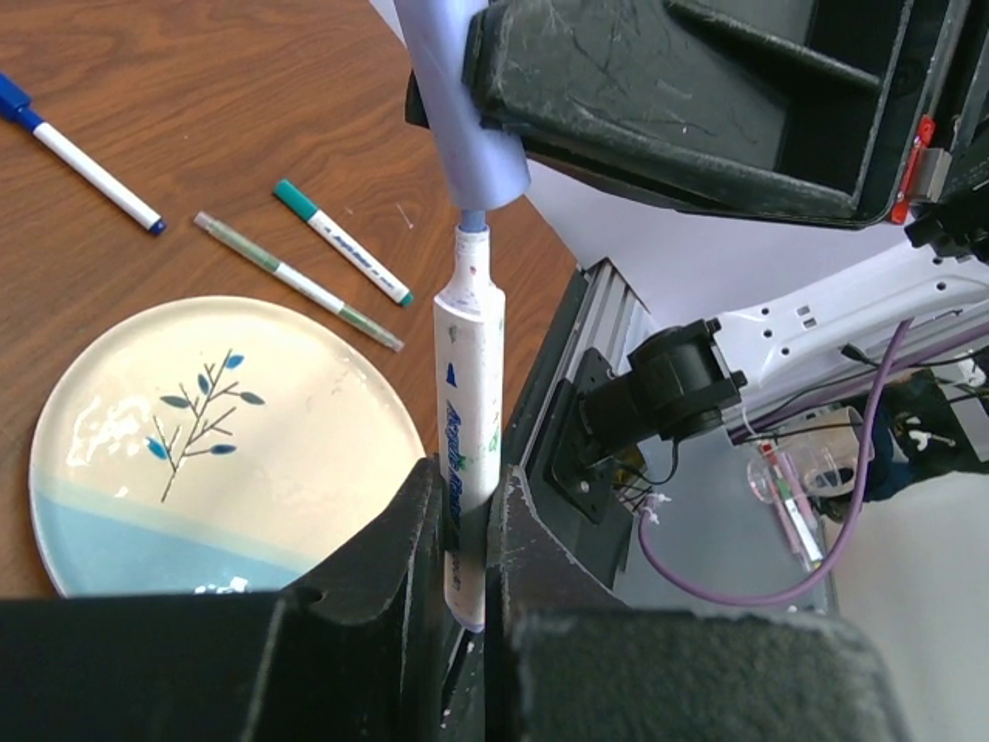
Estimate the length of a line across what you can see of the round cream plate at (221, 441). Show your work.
Real span ≈ 20.2 cm
Opposite edges: (32, 448), (418, 441)
Span in the image = √((418 - 32)² + (448 - 441)²) = 386 px
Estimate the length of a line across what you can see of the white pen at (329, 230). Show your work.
Real span ≈ 12.3 cm
Opposite edges: (277, 184), (410, 302)
Span in the image = √((410 - 277)² + (302 - 184)²) = 178 px
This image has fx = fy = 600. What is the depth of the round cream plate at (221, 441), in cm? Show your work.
Distance from the camera = focal length · real span / span in the image = 600 · 20.2 / 386 = 31.4 cm
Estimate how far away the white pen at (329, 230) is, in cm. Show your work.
Distance from the camera = focal length · real span / span in the image = 600 · 12.3 / 178 = 41.5 cm
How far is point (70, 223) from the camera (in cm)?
30.1
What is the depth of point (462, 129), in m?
0.083
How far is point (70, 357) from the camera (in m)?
0.274
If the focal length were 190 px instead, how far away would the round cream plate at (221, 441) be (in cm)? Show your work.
Distance from the camera = focal length · real span / span in the image = 190 · 20.2 / 386 = 9.9 cm
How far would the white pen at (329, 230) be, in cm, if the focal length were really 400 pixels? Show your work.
Distance from the camera = focal length · real span / span in the image = 400 · 12.3 / 178 = 27.6 cm
